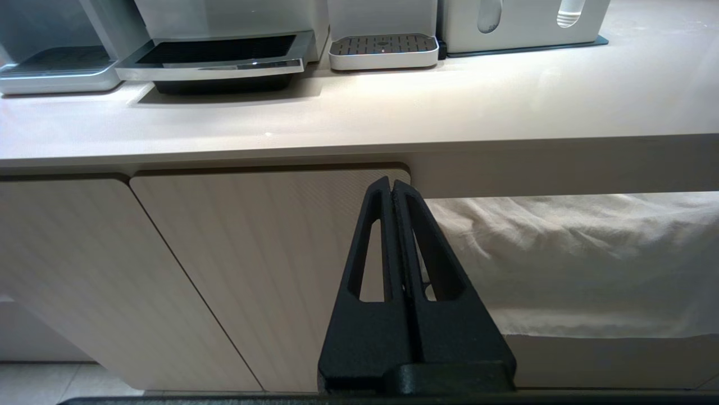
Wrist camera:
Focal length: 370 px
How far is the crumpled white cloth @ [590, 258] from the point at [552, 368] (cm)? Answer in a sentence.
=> Measured point to point, the crumpled white cloth @ [590, 258] and the point at [552, 368] are 35.2 cm apart.
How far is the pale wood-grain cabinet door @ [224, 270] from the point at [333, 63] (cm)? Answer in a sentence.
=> Measured point to point, the pale wood-grain cabinet door @ [224, 270] and the point at [333, 63] are 41.3 cm apart.
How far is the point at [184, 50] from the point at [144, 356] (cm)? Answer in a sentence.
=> Measured point to point, the point at [184, 50] and the point at [144, 356] are 79.9 cm apart.
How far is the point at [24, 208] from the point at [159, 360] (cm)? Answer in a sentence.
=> Measured point to point, the point at [24, 208] and the point at [159, 360] are 57.9 cm apart.
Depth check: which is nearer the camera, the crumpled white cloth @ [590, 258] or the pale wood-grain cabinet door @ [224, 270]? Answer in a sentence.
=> Between the crumpled white cloth @ [590, 258] and the pale wood-grain cabinet door @ [224, 270], the one closer to the camera is the pale wood-grain cabinet door.
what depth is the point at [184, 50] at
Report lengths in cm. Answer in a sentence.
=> The estimated depth of the point at [184, 50] from the camera is 60.5 cm.
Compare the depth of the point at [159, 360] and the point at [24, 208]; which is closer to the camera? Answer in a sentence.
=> In the comparison between the point at [159, 360] and the point at [24, 208], the closer to the camera is the point at [24, 208].
